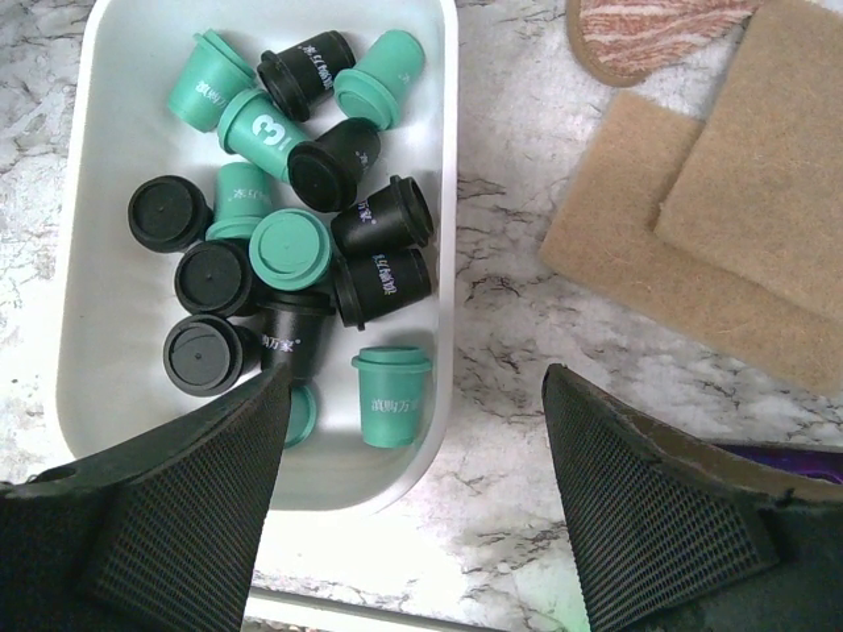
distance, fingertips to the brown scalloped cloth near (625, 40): 0.22 meters
